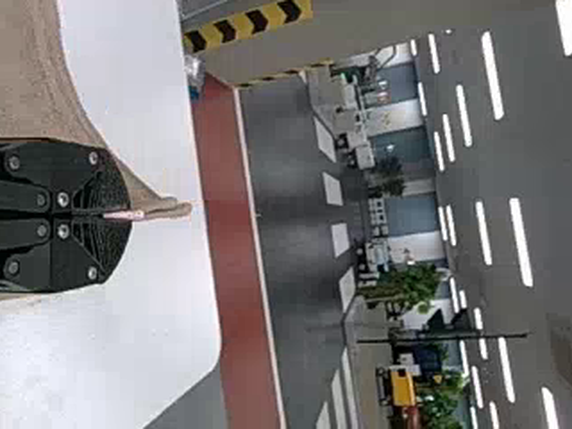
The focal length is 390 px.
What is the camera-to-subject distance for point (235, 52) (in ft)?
7.834

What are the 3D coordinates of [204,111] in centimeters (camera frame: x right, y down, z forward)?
(-56.0, -70.4, 262.4)

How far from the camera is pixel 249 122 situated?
11.379ft

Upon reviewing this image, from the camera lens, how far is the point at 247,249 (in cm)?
301.7

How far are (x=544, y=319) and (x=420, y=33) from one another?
4.491 meters

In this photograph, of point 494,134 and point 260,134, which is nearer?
point 260,134

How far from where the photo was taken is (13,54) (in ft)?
0.890

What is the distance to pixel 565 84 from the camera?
3.728m

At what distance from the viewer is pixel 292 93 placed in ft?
17.528

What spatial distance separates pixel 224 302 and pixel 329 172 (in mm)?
5122

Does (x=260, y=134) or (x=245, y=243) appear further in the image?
(x=260, y=134)

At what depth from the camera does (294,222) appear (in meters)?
4.395

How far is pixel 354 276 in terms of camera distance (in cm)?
836.7

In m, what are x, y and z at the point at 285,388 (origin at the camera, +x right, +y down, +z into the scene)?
(-0.013, 1.486, 3.307)

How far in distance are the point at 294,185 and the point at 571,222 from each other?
287.3 centimetres

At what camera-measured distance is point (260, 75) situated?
9.156ft

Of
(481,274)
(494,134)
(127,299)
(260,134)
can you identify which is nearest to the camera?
(127,299)

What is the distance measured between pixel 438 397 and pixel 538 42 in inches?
371.90

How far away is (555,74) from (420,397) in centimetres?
922.6

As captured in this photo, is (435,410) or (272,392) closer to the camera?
(272,392)

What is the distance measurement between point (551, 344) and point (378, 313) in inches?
170.66

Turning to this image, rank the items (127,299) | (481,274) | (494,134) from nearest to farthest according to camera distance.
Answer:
(127,299) < (494,134) < (481,274)

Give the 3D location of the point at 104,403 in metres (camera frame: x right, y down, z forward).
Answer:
(-0.149, 0.155, 0.309)
